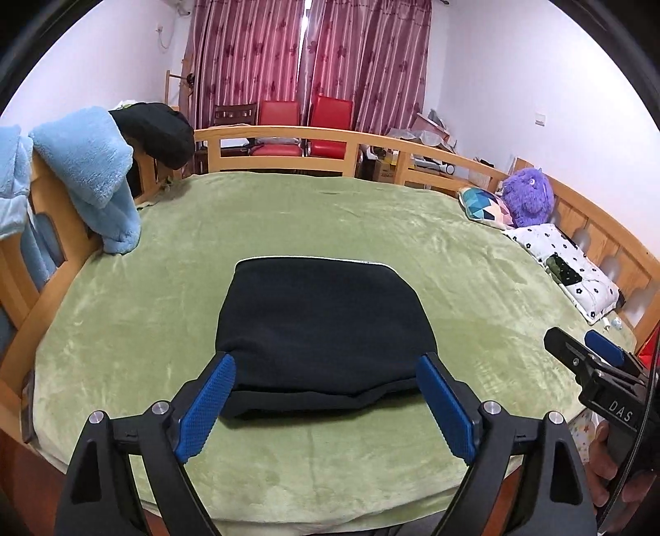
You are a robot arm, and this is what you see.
* **closer to viewer pixel (281, 332) vs pixel (484, 145):** pixel (281, 332)
* **pixel (463, 98) camera distance (cm):** 160
* **shallower of pixel (298, 500) and pixel (397, 131):** pixel (298, 500)
* **range pixel (463, 98) to pixel (397, 131) (cm):** 78
* **lens-to-pixel (412, 147) distance (cm):** 108
* **depth to pixel (123, 233) (cm):** 54
